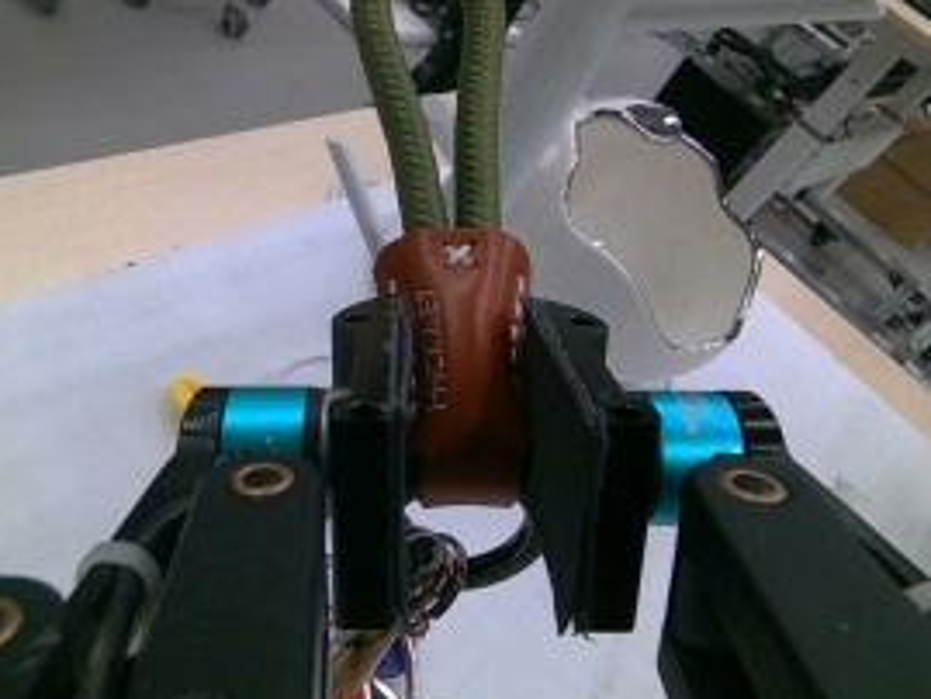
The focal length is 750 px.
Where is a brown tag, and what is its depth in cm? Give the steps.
Position in the image: (455, 268)
Edge pixels: (451, 230), (451, 503)
Size in the image = 503 - 230 = 273 px
Real size ≈ 4.0 cm
Distance = focal length · real size / size in the image = 750 · 4.0 / 273 = 11.0 cm
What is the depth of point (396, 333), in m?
0.097
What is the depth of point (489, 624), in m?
0.267
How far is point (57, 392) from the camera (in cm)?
25.6
